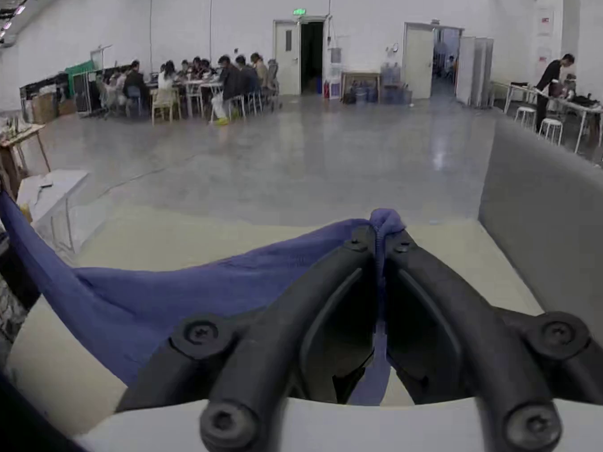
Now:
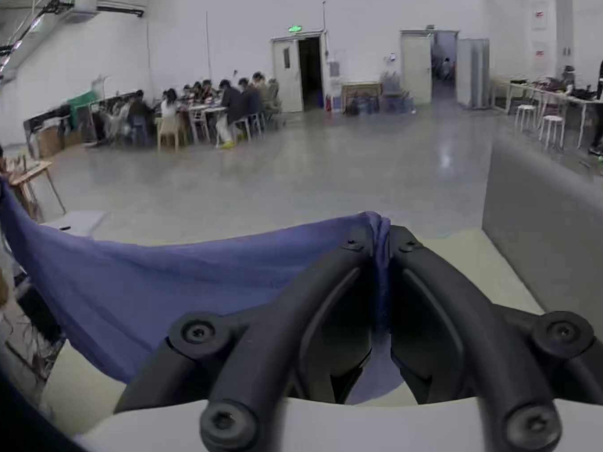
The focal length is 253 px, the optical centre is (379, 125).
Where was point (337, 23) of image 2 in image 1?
[342, 9]
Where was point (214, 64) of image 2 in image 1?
[215, 42]
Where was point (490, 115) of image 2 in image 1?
[489, 114]
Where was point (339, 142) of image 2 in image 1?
[335, 127]
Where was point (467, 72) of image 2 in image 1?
[469, 70]
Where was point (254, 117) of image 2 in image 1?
[251, 96]
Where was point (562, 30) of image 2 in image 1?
[567, 37]
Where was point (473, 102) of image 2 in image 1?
[472, 100]
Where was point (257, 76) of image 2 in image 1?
[255, 57]
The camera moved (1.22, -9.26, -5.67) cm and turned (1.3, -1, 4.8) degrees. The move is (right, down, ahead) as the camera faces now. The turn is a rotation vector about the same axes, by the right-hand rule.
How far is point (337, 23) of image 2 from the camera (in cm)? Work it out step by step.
Same point in image 1: (342, 9)
Lens distortion: too large to triangulate
Estimated depth ≈ 641.1 cm
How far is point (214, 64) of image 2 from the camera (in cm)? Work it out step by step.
Same point in image 1: (215, 42)
Lens distortion: too large to triangulate
Estimated depth ≈ 616.8 cm
